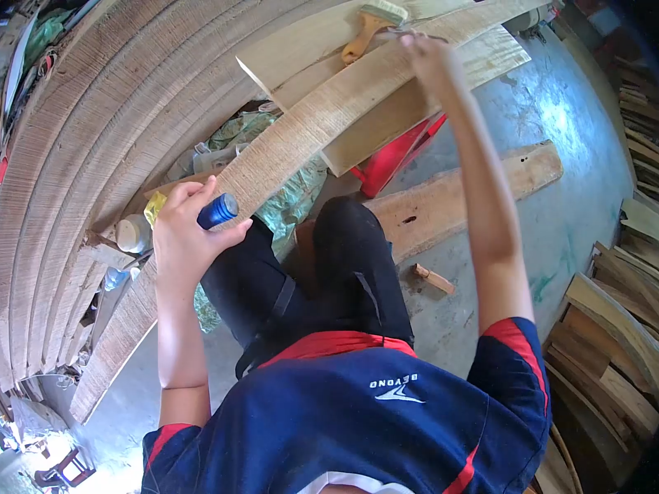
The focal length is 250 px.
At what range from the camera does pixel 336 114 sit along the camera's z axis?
0.294 metres

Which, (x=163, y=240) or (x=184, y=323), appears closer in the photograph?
(x=163, y=240)

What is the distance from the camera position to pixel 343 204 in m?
0.640

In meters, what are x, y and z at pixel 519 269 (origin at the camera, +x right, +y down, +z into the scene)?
(0.236, 0.025, 0.247)

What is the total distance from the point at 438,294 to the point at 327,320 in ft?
1.711

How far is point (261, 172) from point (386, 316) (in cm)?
35.4

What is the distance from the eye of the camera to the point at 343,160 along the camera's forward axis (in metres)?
0.319

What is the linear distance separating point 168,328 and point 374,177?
576 mm

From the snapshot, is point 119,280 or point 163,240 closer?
point 163,240

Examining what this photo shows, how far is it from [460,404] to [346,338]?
28.3 centimetres

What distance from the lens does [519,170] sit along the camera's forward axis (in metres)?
0.795

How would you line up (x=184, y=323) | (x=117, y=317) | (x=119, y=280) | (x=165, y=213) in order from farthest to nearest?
(x=119, y=280), (x=117, y=317), (x=184, y=323), (x=165, y=213)

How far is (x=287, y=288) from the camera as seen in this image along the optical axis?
0.519 meters

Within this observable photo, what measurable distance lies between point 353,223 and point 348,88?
351mm

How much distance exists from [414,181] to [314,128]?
2.103 feet

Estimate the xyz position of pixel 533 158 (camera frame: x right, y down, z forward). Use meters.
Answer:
(0.904, -0.391, 0.786)

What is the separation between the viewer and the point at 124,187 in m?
0.560

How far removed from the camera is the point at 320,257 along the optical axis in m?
0.634

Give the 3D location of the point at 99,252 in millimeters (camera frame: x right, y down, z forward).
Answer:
(-748, 12, 573)

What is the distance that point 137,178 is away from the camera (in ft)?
1.925

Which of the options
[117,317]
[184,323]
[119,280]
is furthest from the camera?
[119,280]

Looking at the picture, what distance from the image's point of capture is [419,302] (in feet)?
2.715
